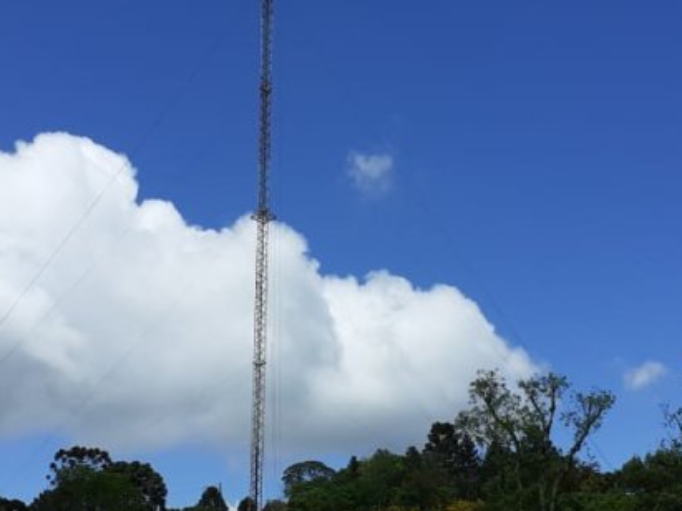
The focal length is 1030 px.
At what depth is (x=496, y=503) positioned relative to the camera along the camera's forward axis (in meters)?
51.9

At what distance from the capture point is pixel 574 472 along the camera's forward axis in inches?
2366

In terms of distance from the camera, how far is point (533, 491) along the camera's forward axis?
2105 inches

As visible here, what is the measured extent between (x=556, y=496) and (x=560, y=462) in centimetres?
185

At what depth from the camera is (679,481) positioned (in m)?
50.1

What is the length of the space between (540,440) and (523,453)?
4.15 ft

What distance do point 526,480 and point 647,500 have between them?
895cm

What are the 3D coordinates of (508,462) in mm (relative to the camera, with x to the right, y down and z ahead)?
(9247, 11393, 57125)

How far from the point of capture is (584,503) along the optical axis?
174 ft

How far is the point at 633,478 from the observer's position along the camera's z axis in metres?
50.9

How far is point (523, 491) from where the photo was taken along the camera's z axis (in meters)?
52.9

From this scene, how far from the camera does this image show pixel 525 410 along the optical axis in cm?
5523

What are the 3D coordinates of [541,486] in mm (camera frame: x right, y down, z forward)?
(9988, 11510, 51540)

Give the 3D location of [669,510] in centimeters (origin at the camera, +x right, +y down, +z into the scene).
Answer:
(1519, 1177, 4797)

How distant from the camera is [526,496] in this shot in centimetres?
5324
